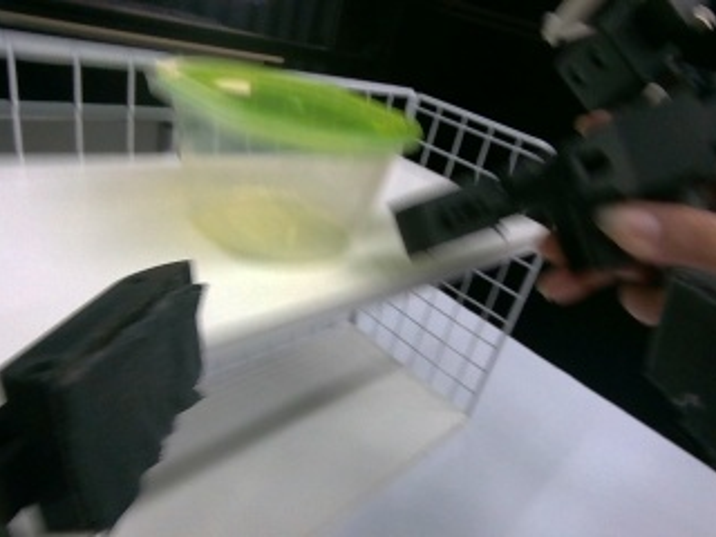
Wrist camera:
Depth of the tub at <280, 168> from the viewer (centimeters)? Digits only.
18.2

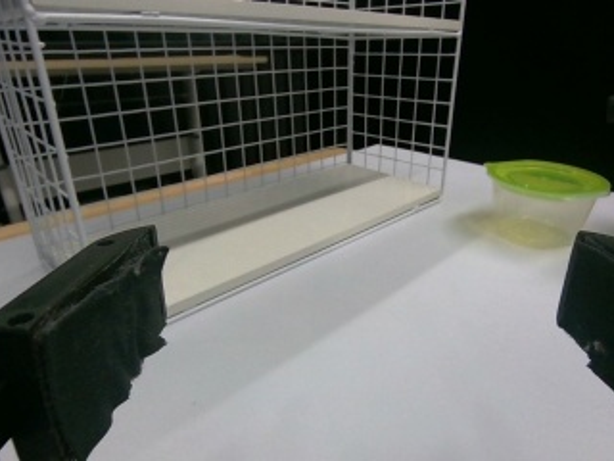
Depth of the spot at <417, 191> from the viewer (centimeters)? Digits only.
50.0

